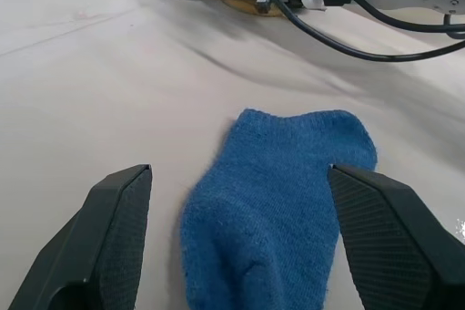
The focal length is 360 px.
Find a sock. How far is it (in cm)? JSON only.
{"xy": [260, 225], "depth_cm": 15.8}
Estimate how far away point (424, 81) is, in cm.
31.1
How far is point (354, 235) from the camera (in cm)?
8.7
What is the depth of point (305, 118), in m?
0.243
